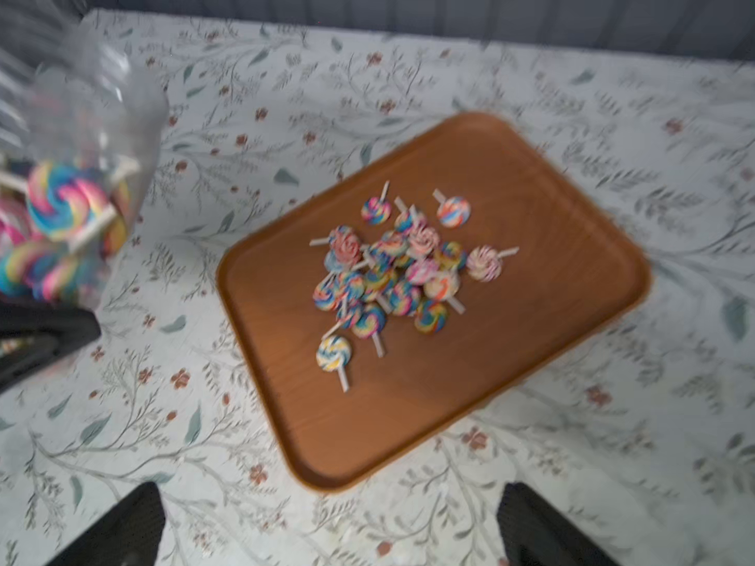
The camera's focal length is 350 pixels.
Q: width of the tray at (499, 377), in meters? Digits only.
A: 0.306
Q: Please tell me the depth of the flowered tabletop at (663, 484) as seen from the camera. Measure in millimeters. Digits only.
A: 220
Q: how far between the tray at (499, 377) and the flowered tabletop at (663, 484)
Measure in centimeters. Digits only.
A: 10.9
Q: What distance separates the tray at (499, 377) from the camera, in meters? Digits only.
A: 0.256
